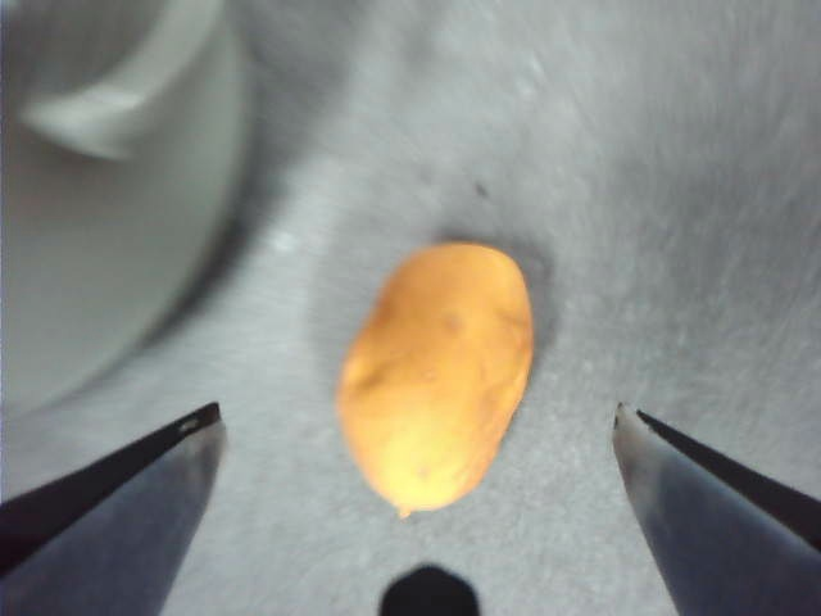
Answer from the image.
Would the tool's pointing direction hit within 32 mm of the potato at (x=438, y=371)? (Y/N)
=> Y
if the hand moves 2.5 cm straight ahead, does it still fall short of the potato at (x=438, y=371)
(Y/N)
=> Y
